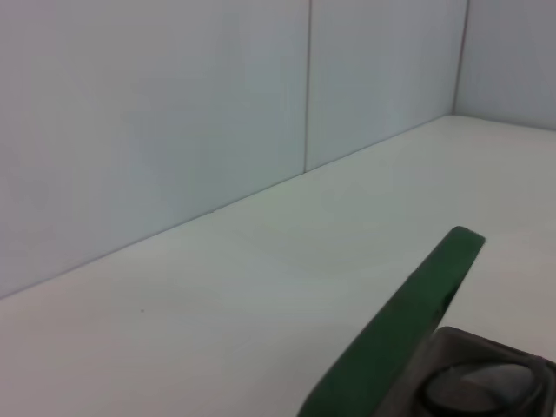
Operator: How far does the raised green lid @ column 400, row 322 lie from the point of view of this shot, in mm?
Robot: 192 millimetres
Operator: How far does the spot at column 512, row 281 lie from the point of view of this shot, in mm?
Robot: 375 millimetres
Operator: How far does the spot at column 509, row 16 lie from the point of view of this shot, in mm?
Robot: 754 millimetres
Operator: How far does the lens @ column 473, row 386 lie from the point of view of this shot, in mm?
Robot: 265 millimetres
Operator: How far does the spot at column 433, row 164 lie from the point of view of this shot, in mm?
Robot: 607 millimetres
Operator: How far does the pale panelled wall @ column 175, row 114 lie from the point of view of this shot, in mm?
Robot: 401 millimetres
